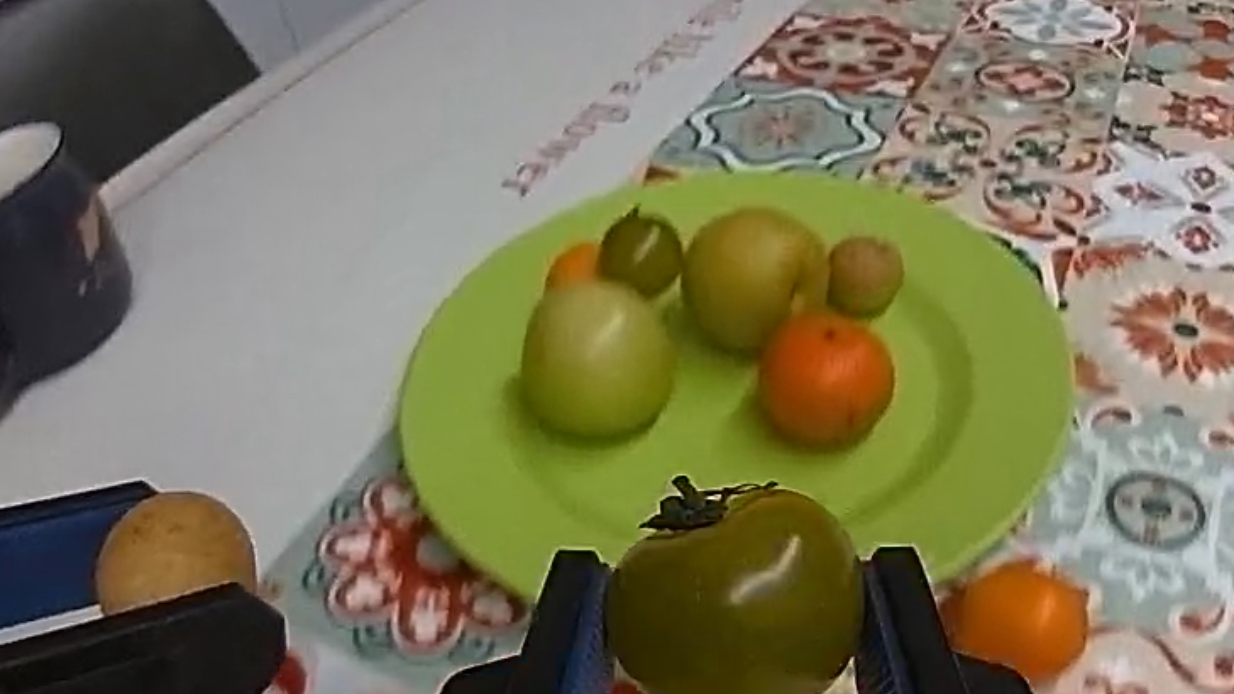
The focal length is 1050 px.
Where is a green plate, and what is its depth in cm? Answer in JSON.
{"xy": [957, 459], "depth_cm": 30.4}
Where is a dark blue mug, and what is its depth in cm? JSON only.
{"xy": [26, 268], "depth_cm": 35.4}
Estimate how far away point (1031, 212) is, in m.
0.428
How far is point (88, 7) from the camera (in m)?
0.552
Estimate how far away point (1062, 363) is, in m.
0.323
